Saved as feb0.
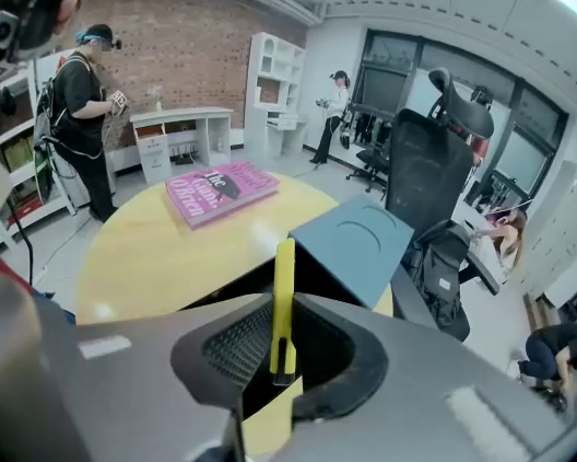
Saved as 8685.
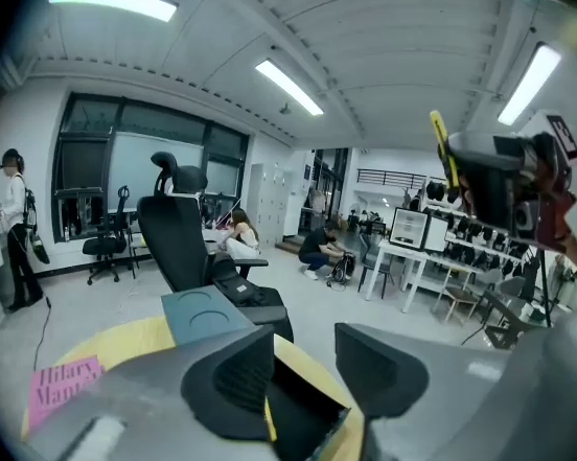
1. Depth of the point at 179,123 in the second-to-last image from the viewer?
169 centimeters
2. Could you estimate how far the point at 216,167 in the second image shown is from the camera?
305 centimeters
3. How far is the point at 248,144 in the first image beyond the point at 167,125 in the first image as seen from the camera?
99 centimeters
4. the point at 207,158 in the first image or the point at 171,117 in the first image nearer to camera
the point at 171,117 in the first image
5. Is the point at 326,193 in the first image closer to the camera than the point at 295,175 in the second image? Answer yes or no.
yes
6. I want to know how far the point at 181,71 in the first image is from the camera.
128 centimeters
